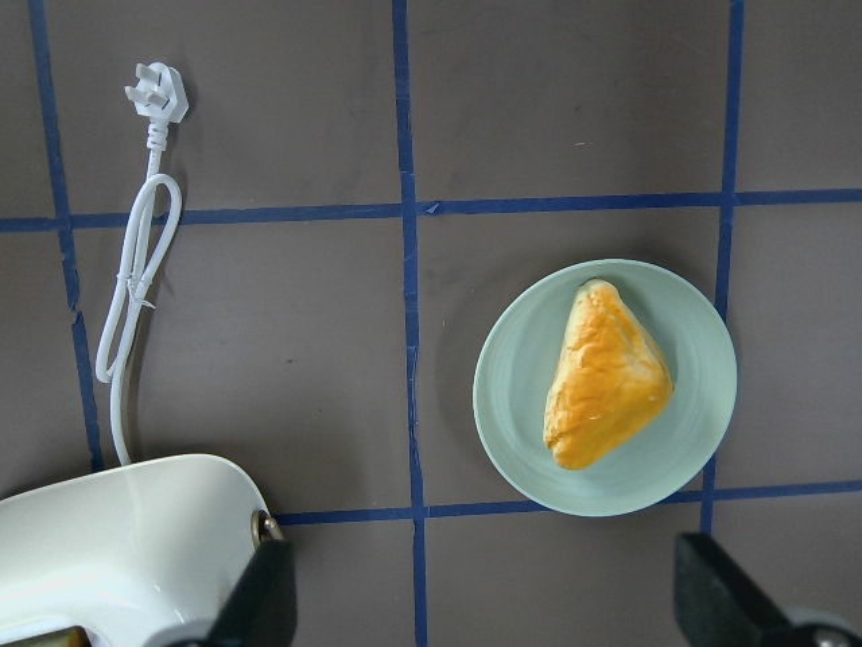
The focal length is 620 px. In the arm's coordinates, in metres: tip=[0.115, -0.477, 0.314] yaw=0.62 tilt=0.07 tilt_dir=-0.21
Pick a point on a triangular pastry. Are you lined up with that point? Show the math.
Triangular pastry: at (606, 375)
Going straight down, the gripper lands at: (432, 341)
Error right in the image ≈ 0.119 m
Error up in the image ≈ -0.017 m
Image right, in the arm's axes = (cos(yaw), sin(yaw)) = (cos(0.62), sin(0.62)) = (0.814, 0.581)
Image up, in the arm's axes = (-sin(yaw), cos(yaw)) = (-0.581, 0.814)
Move = error right * image right + error up * image up = 0.119 * (0.814, 0.581) + (-0.017) * (-0.581, 0.814) = (0.107, 0.055) m
Goal = tip + move = (0.115, -0.477) + (0.107, 0.055) = (0.222, -0.422) m
Length of the move = sqrt(0.107^2 + 0.055^2) = 0.120 m
Lined up (within 0.02 m)? 0.120 >= 0.02, so no
